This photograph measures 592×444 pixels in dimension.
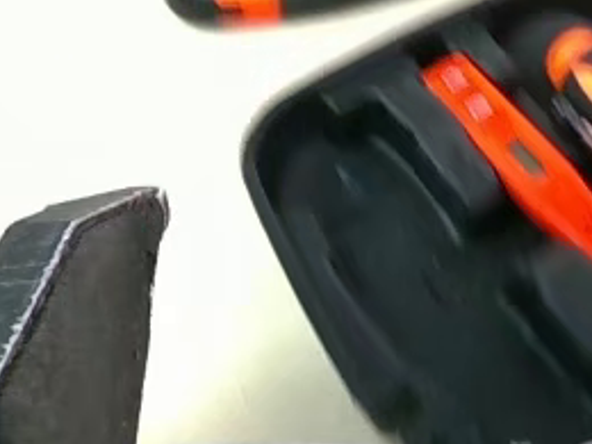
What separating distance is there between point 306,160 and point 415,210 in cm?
3.6

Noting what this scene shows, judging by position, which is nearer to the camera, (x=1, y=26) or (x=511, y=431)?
(x=511, y=431)

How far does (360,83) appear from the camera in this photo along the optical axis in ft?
0.90

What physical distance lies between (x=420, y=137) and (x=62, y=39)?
15.2 centimetres

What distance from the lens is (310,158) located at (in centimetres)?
27.3

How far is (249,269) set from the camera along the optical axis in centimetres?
26.1

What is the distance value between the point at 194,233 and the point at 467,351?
0.09m

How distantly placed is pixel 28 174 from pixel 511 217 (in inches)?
6.17

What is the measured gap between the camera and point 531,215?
0.806 ft

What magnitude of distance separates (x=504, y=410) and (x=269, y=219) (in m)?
0.08

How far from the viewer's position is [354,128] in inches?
10.90

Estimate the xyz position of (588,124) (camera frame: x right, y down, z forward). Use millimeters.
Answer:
(87, -29, 258)

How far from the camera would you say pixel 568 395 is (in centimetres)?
22.3

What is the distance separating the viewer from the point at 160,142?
29.9 centimetres

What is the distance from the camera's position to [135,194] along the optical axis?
98 mm

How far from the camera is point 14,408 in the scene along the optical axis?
0.214 ft

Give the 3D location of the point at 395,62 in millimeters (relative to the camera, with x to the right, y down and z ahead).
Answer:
(31, -50, 278)

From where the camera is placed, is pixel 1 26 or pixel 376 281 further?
pixel 1 26

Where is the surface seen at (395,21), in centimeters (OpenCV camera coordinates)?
(3.5, -7.1, 31.4)

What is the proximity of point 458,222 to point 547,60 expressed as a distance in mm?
66
